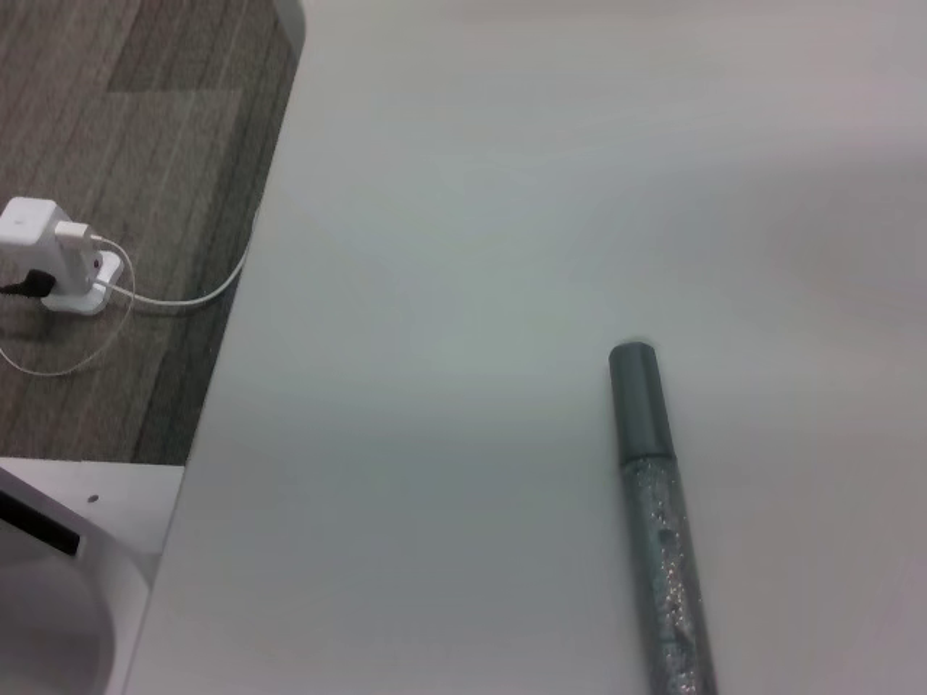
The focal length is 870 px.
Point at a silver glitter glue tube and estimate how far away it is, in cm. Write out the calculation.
Position in the image: (661, 550)
Endpoints: (626, 525), (686, 515)
Span in the image = sqrt((686 - 626)^2 + (525 - 515)^2) = 61 px
Real span ≈ 1.4 cm
Depth = focal length * real span / span in the image = 870 * 1.4 / 61 = 20.0 cm
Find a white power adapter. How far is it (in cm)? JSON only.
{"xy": [45, 254], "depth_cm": 111.9}
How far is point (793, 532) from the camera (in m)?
0.211
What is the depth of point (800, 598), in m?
0.203
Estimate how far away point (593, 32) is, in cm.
30.3
